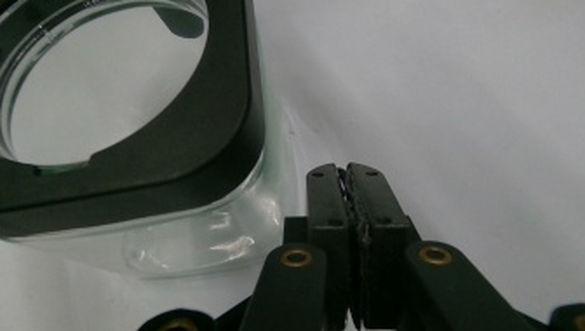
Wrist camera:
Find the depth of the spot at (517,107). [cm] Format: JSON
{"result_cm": 15.7}
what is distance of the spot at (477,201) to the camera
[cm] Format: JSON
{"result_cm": 14.3}
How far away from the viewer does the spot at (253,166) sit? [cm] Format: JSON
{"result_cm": 8.0}
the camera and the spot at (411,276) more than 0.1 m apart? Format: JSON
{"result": false}
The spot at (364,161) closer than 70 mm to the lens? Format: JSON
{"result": false}
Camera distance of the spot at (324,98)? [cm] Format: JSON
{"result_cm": 17.0}
